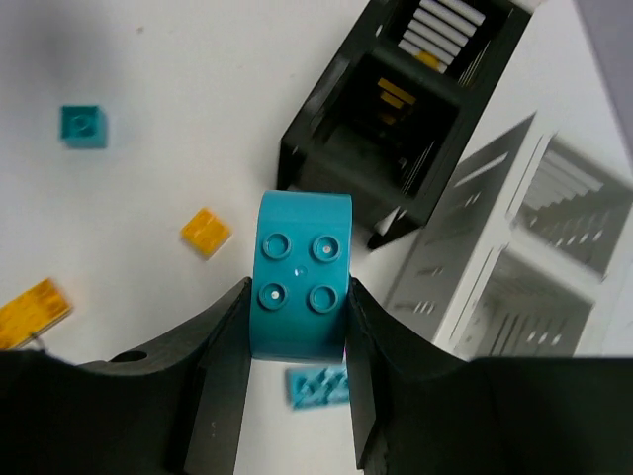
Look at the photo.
<question>Out of the teal lego located at (x=304, y=228) and the white container, which is closer in?</question>
<answer>The teal lego.</answer>
<question>How much jaw opening does the teal lego located at (x=304, y=228) require?</question>
<answer>Approx. 3.1 cm.</answer>
